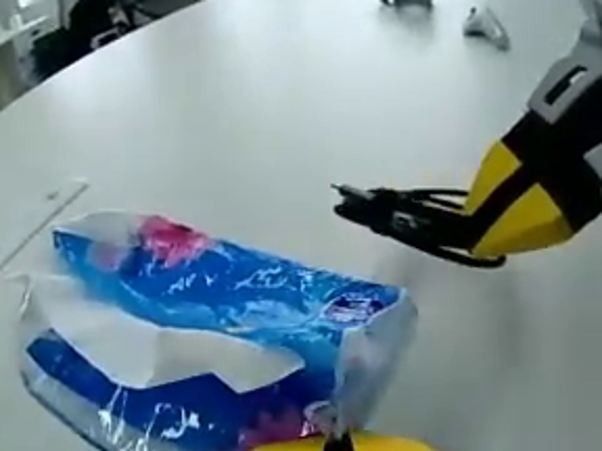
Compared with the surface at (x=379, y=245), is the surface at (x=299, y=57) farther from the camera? Yes.
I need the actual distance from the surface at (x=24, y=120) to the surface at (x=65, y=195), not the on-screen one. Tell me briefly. Roughly 41.0 centimeters.
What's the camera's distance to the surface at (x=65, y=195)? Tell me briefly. Roughly 45.7 centimeters.
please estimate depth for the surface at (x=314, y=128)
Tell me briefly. 47.5 centimeters, roughly.
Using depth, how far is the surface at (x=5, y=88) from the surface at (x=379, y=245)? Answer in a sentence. It comes to 354.7 centimeters.
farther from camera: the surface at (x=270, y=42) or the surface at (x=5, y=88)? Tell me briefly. The surface at (x=5, y=88).
